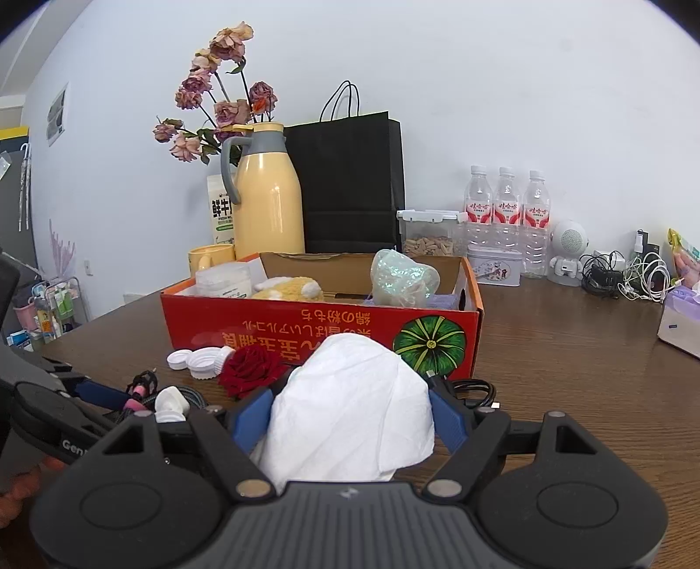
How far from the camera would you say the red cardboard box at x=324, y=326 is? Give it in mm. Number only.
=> 271
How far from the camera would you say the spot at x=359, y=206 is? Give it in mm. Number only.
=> 621
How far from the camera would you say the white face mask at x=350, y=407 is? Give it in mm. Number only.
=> 125
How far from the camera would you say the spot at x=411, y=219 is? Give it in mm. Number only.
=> 567
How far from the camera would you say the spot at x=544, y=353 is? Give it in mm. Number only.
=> 307
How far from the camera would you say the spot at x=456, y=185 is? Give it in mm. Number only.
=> 638
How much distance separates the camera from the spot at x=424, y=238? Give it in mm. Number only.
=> 578
